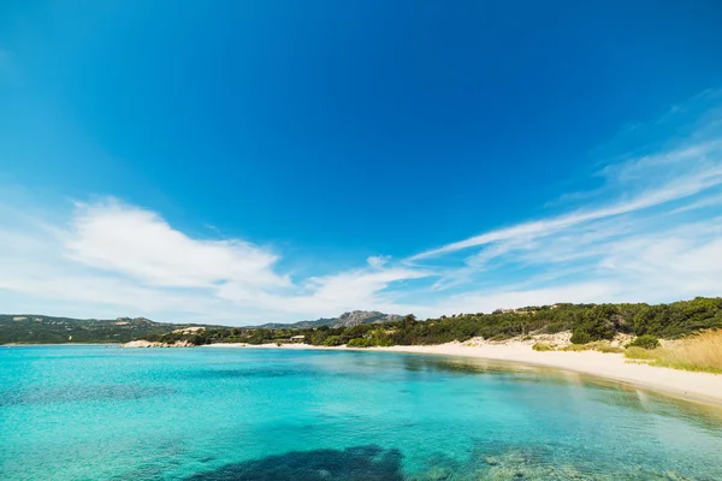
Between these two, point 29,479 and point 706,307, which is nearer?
point 29,479

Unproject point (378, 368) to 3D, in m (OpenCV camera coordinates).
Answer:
(2.11, 15.47, 41.12)

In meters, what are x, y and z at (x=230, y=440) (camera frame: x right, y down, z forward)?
(-5.19, 7.96, 13.54)

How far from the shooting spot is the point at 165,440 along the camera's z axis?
1351 centimetres

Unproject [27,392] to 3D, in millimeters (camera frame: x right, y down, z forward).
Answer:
(-24952, 11375, 25453)

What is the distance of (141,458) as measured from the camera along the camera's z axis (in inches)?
451

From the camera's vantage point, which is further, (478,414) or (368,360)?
(368,360)

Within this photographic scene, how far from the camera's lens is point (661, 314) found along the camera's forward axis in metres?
50.0

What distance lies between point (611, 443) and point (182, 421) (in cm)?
1843

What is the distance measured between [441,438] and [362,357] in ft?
162

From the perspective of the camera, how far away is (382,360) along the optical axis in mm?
54375

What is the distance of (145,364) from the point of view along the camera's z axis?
169 ft

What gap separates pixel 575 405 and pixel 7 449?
82.3 feet

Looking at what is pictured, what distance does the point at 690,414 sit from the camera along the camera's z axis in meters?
15.0

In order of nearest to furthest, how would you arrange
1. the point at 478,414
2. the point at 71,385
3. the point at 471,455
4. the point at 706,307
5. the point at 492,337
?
1. the point at 471,455
2. the point at 478,414
3. the point at 71,385
4. the point at 706,307
5. the point at 492,337

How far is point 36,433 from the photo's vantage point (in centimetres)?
1456

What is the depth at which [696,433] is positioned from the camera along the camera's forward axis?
12562mm

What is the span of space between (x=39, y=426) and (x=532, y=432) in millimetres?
21930

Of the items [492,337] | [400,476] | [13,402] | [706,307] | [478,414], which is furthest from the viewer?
[492,337]

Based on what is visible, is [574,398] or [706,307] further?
[706,307]

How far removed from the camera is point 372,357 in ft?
198

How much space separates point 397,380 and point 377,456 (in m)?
19.6

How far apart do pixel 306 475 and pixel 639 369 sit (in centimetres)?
2962
